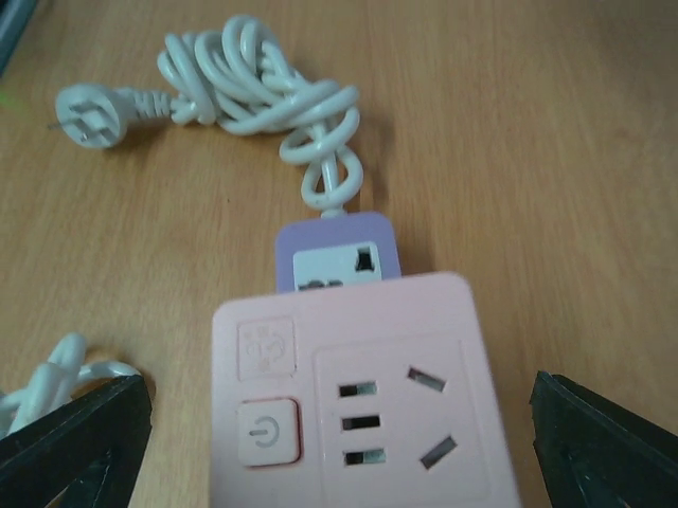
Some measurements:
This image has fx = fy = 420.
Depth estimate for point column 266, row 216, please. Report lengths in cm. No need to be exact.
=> About 21 cm.
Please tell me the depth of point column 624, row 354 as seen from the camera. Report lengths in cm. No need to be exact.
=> About 17 cm.
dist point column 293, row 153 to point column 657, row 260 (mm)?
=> About 170 mm.
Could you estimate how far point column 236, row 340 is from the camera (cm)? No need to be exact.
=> About 9 cm.
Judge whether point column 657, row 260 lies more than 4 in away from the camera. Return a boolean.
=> True
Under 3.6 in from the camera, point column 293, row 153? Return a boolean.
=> False
